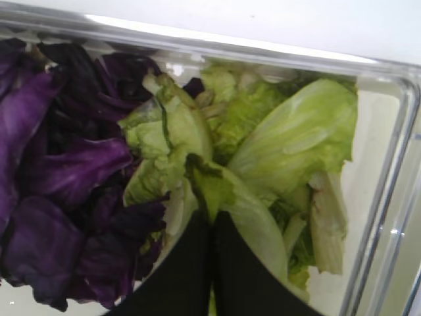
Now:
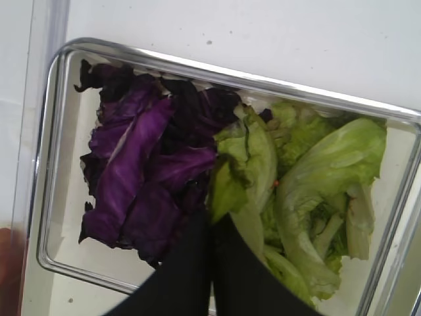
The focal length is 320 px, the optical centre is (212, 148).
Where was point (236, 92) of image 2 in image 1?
[150, 57]
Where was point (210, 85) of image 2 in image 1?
[112, 49]
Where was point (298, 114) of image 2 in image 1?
[237, 82]
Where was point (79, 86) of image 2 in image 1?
out of view
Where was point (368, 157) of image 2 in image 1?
[335, 134]
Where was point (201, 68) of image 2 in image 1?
[92, 22]
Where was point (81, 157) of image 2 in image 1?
out of view
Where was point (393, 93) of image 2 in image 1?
[360, 44]
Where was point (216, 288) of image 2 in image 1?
on the gripper
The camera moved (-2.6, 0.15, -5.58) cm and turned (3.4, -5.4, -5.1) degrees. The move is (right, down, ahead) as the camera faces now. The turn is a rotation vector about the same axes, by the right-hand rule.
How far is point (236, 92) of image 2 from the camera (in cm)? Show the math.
Match in image 1: (150, 57)
Lens distortion: small
With the camera's turn undone = (150, 57) rotated by (-3.4, 5.4, 5.1) degrees = (189, 75)
Shift in x = 189 − 236 = -47 px
Pixels from centre = 189 − 212 = -23 px
Depth = (focal length × move right − pixels from centre × move ahead) ÷ shift = (320 × (-2.6) − (-23) × (-5.58)) ÷ (-47) = (-832 − 128.34) ÷ (-47) = -960.34 ÷ (-47) = 20.4 cm
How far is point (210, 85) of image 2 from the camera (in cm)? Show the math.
Match in image 1: (112, 49)
Lens distortion: small
With the camera's turn undone = (112, 49) rotated by (-3.4, 5.4, 5.1) degrees = (154, 65)
Shift in x = 154 − 210 = -56 px
Pixels from centre = 154 − 212 = -58 px
Depth = (focal length × move right − pixels from centre × move ahead) ÷ shift = (320 × (-2.6) − (-58) × (-5.58)) ÷ (-56) = (-832 − 323.64) ÷ (-56) = -1155.64 ÷ (-56) = 20.6 cm
